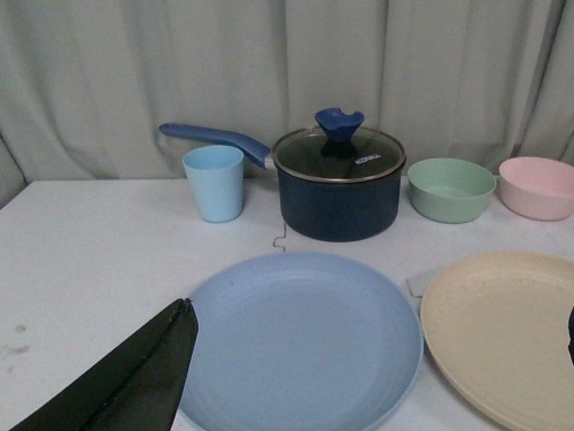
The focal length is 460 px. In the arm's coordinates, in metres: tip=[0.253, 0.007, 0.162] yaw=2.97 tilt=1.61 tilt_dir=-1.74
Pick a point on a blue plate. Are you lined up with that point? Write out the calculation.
Blue plate: pixel (297, 351)
Going straight down, the gripper lands: below the picture
Gap right in the picture ≈ -0.034 m
Gap up in the picture ≈ 0.231 m
Picture right, in the arm's axes = (cos(yaw), sin(yaw)) = (cos(2.97), sin(2.97)) = (-0.985, 0.171)
Picture up, in the arm's axes = (-sin(yaw), cos(yaw)) = (-0.171, -0.985)
Move = gap right * picture right + gap up * picture up = -0.034 * (-0.985, 0.171) + 0.231 * (-0.171, -0.985) = (-0.006, -0.233) m
New position = tip + move = (0.253, 0.007) + (-0.006, -0.233) = (0.247, -0.226) m
Distance to move = sqrt((-0.006)^2 + (-0.233)^2) = 0.233 m
Lined up (within 0.02 m)? 0.233 >= 0.02, so no
